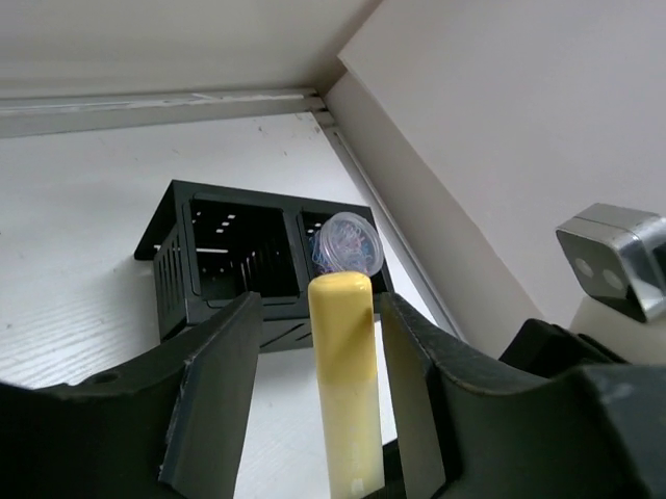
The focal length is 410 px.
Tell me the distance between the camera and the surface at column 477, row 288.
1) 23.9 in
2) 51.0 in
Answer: 1
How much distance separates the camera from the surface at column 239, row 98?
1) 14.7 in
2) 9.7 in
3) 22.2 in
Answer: 3
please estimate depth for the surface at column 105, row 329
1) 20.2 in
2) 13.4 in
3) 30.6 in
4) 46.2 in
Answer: 2
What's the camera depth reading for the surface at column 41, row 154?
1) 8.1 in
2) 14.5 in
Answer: 2
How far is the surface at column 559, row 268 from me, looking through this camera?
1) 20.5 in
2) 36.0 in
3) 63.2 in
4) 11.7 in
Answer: 1
